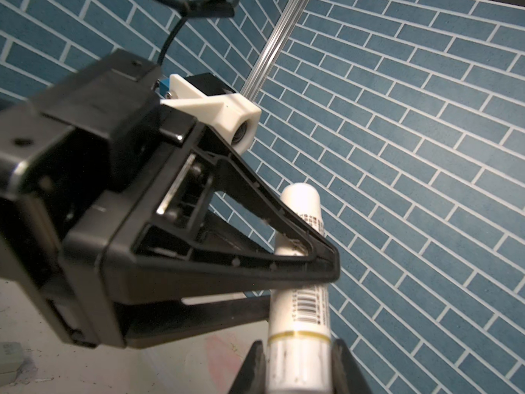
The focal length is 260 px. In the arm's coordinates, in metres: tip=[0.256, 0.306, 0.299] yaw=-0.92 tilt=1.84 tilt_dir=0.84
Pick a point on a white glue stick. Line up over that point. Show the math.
White glue stick: at (299, 335)
Going straight down, the gripper lands at: (291, 353)
Offset right in the image ≈ -0.002 m
Offset up in the image ≈ -0.003 m
Image right, in the arm's axes = (cos(yaw), sin(yaw)) = (cos(-0.92), sin(-0.92)) = (0.606, -0.796)
Image up, in the arm's axes = (-sin(yaw), cos(yaw)) = (0.796, 0.606)
Move = offset right × image right + offset up × image up = -0.002 × (0.606, -0.796) + (-0.003) × (0.796, 0.606) = (-0.004, 0.000) m
Goal = tip + move = (0.256, 0.306) + (-0.004, 0.000) = (0.252, 0.306) m
Length of the move = √((-0.004)² + 0.000²) = 0.004 m
Lined up before the move (within 0.02 m)? 0.004 < 0.02, so yes
